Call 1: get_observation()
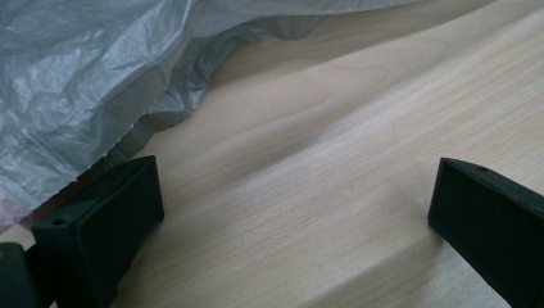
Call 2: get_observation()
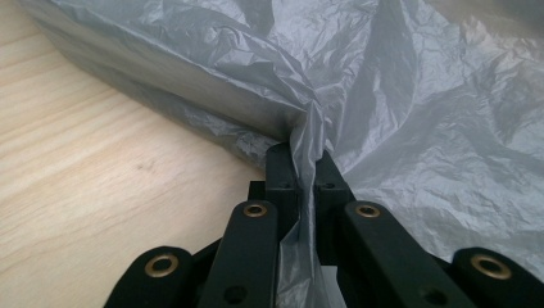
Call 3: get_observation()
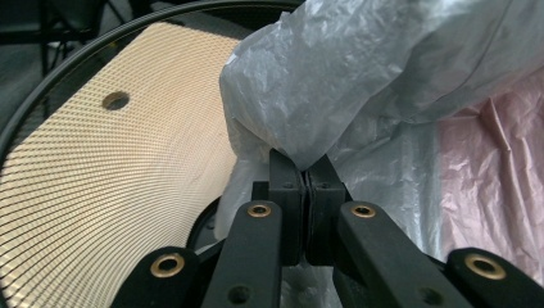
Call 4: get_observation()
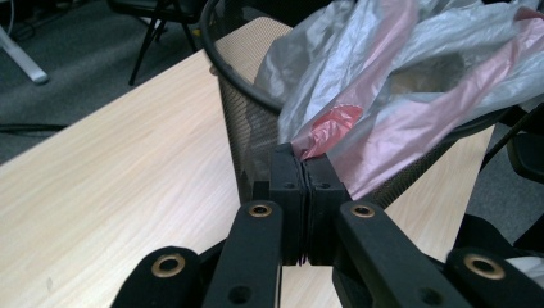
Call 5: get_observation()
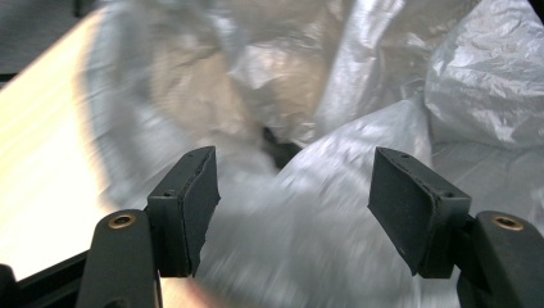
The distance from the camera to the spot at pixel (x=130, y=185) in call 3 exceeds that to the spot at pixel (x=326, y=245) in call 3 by 33 cm.
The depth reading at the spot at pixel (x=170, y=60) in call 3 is 57 cm.
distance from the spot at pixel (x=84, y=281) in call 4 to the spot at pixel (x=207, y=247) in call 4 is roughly 15 cm
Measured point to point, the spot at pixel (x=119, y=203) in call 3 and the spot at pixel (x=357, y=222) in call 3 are 41 cm apart.
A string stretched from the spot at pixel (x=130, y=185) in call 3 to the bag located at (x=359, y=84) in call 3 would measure 41 cm.
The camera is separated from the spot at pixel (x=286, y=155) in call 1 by 11 cm.
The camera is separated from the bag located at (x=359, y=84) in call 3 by 9 cm.
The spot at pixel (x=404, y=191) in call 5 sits 8 cm from the camera.
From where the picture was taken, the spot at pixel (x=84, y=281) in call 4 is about 34 cm away.
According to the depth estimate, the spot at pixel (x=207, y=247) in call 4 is 37 cm from the camera.
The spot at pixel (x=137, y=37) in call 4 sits 176 cm from the camera.
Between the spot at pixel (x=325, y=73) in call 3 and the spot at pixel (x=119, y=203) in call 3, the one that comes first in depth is the spot at pixel (x=325, y=73) in call 3.
